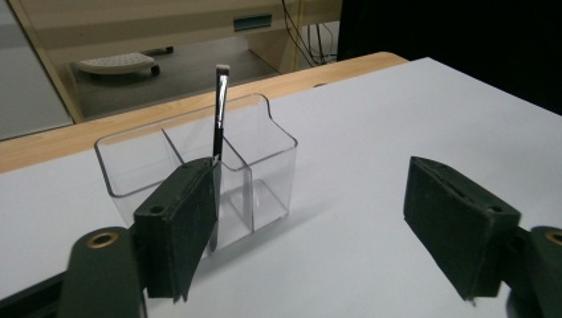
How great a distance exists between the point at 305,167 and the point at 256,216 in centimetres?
10.4

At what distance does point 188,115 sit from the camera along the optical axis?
21.7 centimetres

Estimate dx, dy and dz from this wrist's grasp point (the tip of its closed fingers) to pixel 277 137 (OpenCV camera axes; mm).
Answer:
(-13, -25, 122)

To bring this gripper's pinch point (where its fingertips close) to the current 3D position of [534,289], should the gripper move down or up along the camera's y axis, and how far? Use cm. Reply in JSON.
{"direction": "down", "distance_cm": 1.8}

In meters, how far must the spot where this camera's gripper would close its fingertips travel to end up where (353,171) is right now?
0.224

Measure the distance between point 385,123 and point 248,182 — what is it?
0.264 meters

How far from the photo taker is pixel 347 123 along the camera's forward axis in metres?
0.397

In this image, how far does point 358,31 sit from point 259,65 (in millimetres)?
739

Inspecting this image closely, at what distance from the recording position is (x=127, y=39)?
3.948ft

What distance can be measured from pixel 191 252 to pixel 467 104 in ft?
1.664

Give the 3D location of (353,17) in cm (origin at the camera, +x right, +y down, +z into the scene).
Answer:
(34.8, -68.7, 139.2)

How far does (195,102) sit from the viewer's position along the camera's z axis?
45.3 cm

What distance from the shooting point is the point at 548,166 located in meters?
0.348

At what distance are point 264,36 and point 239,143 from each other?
5.925 feet

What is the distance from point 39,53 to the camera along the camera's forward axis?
3.490 feet

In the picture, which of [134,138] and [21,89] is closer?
[134,138]

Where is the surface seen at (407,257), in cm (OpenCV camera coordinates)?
(10.9, 8.5, 24.8)

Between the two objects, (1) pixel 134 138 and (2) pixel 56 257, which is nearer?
(1) pixel 134 138

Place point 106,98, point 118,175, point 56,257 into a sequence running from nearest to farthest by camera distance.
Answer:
point 118,175 < point 56,257 < point 106,98

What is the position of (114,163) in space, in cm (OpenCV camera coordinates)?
(-11.1, 0.3, 19.0)

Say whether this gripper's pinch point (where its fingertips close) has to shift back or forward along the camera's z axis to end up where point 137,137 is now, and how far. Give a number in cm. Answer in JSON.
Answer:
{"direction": "forward", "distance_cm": 8.4}

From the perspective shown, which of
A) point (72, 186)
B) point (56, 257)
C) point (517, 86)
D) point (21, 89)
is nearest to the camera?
point (56, 257)

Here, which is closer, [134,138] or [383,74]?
[134,138]

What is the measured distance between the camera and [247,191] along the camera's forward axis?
215mm

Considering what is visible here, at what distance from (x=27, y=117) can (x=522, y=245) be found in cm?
154.0

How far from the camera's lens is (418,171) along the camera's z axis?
0.301 ft

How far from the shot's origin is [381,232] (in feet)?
0.874
